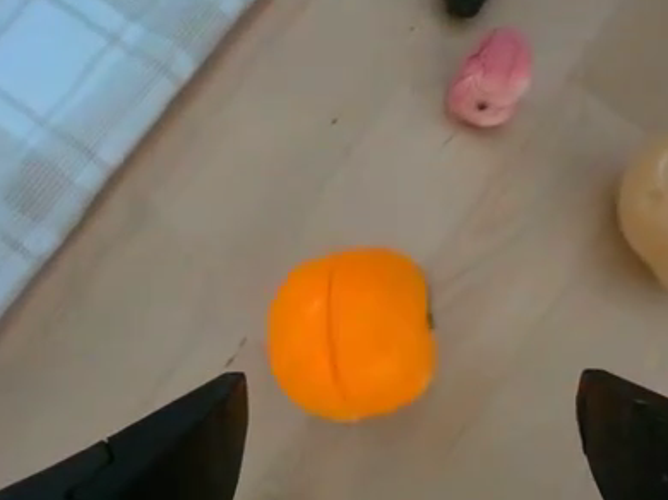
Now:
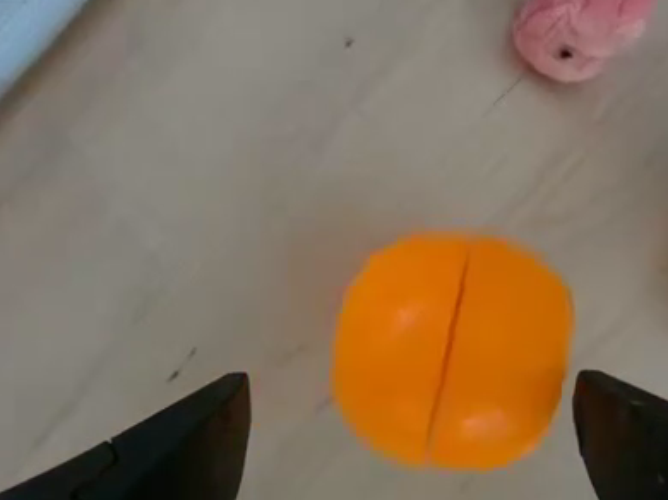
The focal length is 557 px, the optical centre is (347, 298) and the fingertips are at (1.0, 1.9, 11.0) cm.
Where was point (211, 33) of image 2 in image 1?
[243, 125]
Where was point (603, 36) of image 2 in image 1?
[504, 90]
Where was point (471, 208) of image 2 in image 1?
[434, 222]
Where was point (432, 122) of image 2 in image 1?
[398, 167]
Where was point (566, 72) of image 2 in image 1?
[485, 119]
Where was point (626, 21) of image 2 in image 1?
[516, 79]
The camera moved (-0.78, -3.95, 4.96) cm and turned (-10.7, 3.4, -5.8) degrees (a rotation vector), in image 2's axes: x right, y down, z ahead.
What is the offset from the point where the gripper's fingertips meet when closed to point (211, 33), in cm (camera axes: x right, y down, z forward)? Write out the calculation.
Match in image 1: (243, 125)
Lens distortion: small
Without the rotation = (243, 125) rotated by (10.7, -3.4, 5.8) degrees = (224, -13)
Parallax in y = -13 - 33 = -46 px
Pixels from centre = -13 - 298 = -311 px
Depth = (focal length * move down - pixels from centre * move ahead) / parallax = (557 * (-3.95) - (-311) * 4.96) / (-46) = (-2200.15 - (-1542.56)) / (-46) = -657.59 / (-46) = 14.3 cm
Right of the camera = (x - centre x) * depth / focal length = (211 - 347) * 14.3 / 557 = -3.5 cm
Down from the camera = (y - centre y) * depth / focal length = (33 - 298) * 14.3 / 557 = -6.8 cm
Offset = (right, down, depth) - fingertips = (-3.5, -6.8, 14.3) - (1.0, 1.9, 11.0) = (-4.5, -8.7, 3.3) cm
Would the fingertips close on that exact spot? no
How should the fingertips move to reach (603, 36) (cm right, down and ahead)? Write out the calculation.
Match in image 1: (504, 90)
Lens distortion: small
Without the rotation = (504, 90) rotated by (10.7, -3.4, 5.8) degrees = (508, -17)
Parallax in x = 508 - 603 = -95 px
Pixels from centre = 508 - 347 = 161 px
Depth = (focal length * move right - pixels from centre * move ahead) / parallax = (557 * (-0.78) - 161 * 4.96) / (-95) = (-434.46 - 798.56) / (-95) = -1233.02 / (-95) = 13.0 cm
Right of the camera = (x - centre x) * depth / focal length = (603 - 347) * 13.0 / 557 = 6.0 cm
Down from the camera = (y - centre y) * depth / focal length = (36 - 298) * 13.0 / 557 = -6.1 cm
Offset = (right, down, depth) - fingertips = (6.0, -6.1, 13.0) - (1.0, 1.9, 11.0) = (5.0, -8.0, 2.0) cm
Would the fingertips close on that exact spot? no
